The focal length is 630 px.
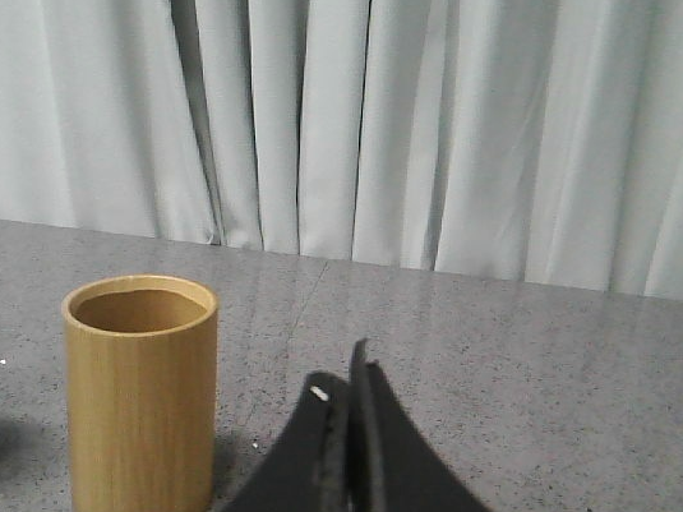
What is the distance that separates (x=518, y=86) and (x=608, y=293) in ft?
0.906

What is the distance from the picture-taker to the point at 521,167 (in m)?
0.771

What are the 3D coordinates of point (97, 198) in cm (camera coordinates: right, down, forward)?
(-32.9, -7.8, 84.8)

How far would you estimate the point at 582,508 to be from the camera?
0.411 metres

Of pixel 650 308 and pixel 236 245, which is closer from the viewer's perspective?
pixel 650 308

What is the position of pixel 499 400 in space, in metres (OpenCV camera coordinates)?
(0.131, 0.120, 0.528)

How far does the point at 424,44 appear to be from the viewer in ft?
2.466

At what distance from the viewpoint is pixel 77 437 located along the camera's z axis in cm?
33.9

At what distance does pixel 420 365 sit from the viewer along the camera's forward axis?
1.876 feet

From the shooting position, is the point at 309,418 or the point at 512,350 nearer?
the point at 309,418

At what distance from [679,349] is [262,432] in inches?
17.48

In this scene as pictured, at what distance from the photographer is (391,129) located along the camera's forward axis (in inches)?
30.20

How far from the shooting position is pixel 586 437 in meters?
0.487

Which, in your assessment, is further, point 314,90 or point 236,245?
point 236,245

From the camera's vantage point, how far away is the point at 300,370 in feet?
1.798

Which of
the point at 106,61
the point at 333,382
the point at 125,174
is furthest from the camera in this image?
the point at 125,174

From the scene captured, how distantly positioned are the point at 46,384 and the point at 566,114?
0.614 m

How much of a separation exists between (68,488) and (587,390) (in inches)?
16.41

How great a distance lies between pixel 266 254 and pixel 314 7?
1.015ft

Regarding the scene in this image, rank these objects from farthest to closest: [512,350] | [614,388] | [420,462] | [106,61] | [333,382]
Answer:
[106,61] → [512,350] → [614,388] → [333,382] → [420,462]

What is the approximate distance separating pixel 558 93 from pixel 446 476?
74.1 centimetres

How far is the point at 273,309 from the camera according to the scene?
2.179ft

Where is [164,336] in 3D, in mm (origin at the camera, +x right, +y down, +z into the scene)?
(-89, 40, 315)
